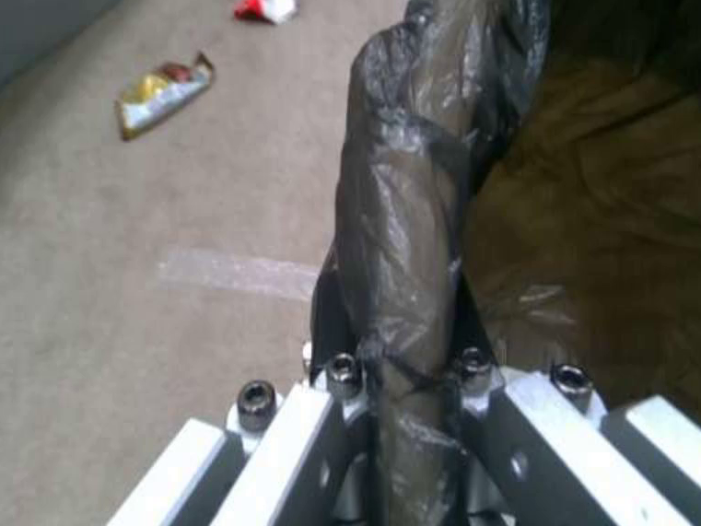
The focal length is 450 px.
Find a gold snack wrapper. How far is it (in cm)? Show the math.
Pixel: (174, 85)
Opposite edges: (119, 121), (208, 60)
Span in the image = sqrt((208 - 119)^2 + (121 - 60)^2) = 108 px
Real span: about 18.0 cm
Depth = focal length * real span / span in the image = 450 * 18.0 / 108 = 75.0 cm
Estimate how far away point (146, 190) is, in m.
0.668
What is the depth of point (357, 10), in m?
1.010
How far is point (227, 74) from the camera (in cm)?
84.3
